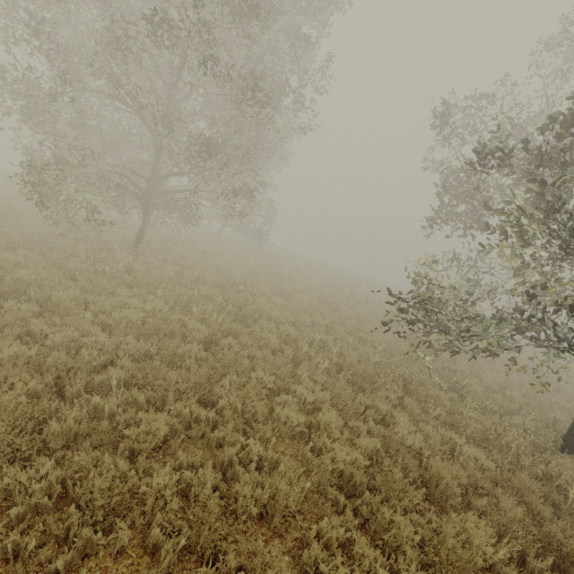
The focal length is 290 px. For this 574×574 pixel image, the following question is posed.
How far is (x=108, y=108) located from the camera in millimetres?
14398

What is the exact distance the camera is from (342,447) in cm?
477

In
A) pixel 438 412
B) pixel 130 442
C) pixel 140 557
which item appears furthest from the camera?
pixel 438 412

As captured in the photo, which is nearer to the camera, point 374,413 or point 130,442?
point 130,442

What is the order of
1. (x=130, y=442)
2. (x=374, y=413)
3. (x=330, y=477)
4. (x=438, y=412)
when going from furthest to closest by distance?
1. (x=438, y=412)
2. (x=374, y=413)
3. (x=330, y=477)
4. (x=130, y=442)

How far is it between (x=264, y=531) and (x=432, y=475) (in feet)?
10.5

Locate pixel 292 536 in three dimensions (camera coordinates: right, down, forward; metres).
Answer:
(0.07, 3.21, 3.68)

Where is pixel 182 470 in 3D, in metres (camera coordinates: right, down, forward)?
(-1.35, 2.38, 3.72)

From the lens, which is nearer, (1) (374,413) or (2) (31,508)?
(2) (31,508)

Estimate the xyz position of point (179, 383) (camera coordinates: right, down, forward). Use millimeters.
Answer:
(-1876, 1688, 5023)

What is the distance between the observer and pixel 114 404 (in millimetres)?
4379

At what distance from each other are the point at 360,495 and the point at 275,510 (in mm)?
1723

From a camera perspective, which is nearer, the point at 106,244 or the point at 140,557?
the point at 140,557

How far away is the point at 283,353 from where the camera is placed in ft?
28.2

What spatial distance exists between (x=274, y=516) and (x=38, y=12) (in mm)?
16616

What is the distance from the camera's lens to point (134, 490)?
3.20 m

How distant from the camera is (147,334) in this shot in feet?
20.9

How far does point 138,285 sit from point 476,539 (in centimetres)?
985

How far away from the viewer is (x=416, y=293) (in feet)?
23.7

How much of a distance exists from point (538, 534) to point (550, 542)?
62 cm

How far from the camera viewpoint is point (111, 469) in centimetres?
356
